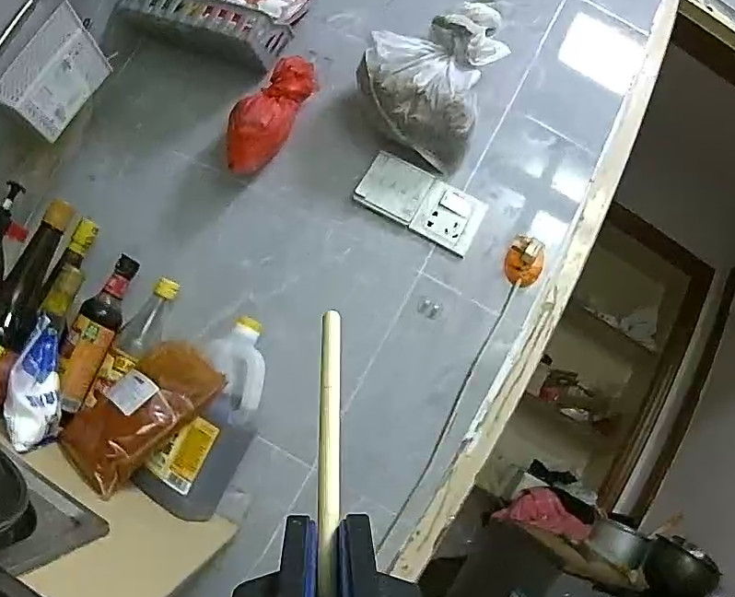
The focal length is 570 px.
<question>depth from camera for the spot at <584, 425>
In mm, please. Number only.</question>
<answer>2012</answer>
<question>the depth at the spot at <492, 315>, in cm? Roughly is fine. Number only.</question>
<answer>76</answer>
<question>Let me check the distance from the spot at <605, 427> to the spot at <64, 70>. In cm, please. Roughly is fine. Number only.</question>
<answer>206</answer>
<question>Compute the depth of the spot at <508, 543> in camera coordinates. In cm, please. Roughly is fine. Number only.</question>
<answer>132</answer>
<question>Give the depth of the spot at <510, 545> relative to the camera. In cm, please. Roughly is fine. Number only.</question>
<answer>130</answer>
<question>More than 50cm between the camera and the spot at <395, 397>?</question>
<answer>yes</answer>
